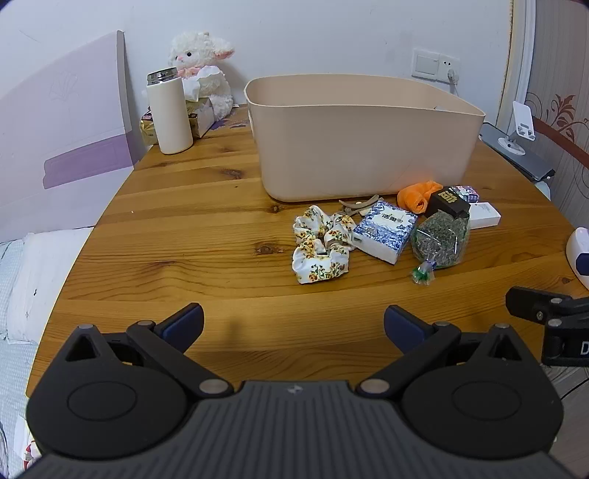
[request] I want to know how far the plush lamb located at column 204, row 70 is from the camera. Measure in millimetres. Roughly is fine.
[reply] 490 mm
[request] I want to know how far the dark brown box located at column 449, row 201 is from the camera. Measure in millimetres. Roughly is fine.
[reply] 265 mm
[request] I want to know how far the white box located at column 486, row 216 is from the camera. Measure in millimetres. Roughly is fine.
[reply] 273 mm
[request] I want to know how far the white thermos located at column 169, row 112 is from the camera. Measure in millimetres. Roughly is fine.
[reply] 393 mm
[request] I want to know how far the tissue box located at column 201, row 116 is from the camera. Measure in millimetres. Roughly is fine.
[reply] 481 mm
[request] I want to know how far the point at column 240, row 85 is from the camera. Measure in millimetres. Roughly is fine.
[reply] 632 mm
